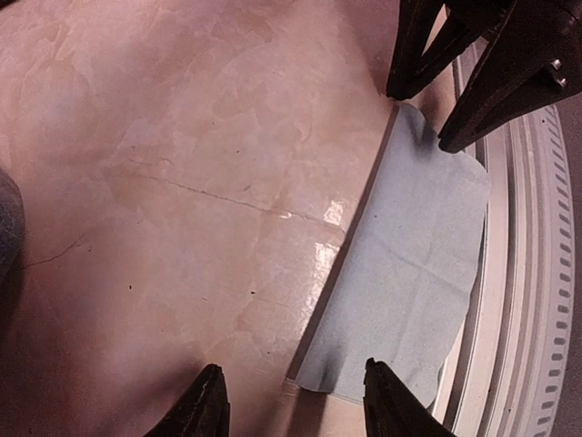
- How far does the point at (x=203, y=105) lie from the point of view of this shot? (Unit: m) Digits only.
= 0.124
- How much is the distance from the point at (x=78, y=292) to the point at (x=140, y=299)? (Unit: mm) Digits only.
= 24
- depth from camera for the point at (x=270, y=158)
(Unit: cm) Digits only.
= 12.7
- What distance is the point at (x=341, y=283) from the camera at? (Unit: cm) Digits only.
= 12.3
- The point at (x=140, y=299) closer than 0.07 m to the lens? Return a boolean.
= false
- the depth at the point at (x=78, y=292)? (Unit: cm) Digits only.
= 9.6
